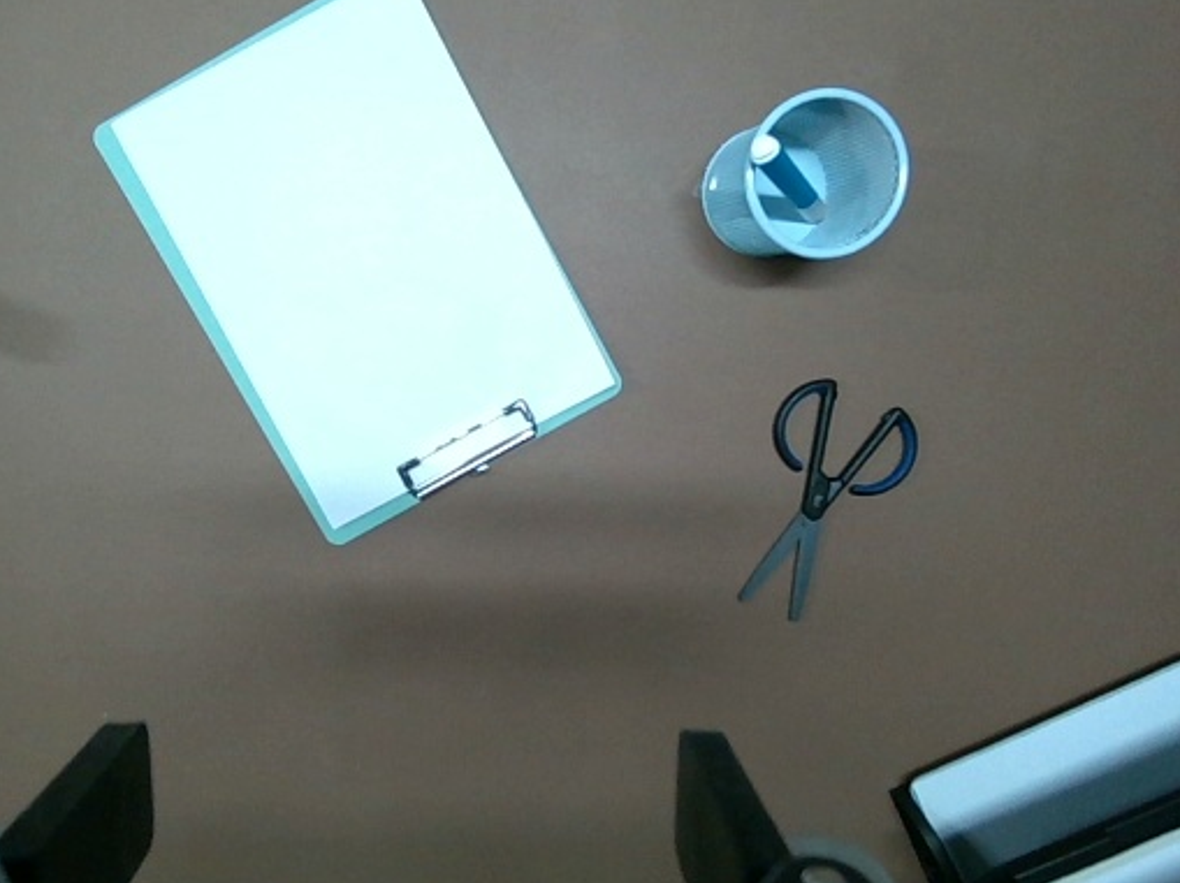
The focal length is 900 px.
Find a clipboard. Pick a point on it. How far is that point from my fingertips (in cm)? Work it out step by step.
Where the fingertips would meet: at (421, 752), depth ~ 16.4 cm
Clipboard: at (353, 251), depth ~ 57.5 cm
Forward = object depth - fingertip depth = 57.5 - 16.4 = 41.1 cm
Right of the fingertips ~ -7.1 cm
Down from the fingertips ~ -17.1 cm
Straight-line distance = sqrt(forward**2 + right**2 + down**2) = sqrt(41.1**2 + (-7.1)**2 + (-17.1)**2) = 45.1 cm
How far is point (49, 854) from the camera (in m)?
0.114
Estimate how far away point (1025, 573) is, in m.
0.606
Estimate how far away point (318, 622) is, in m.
0.606
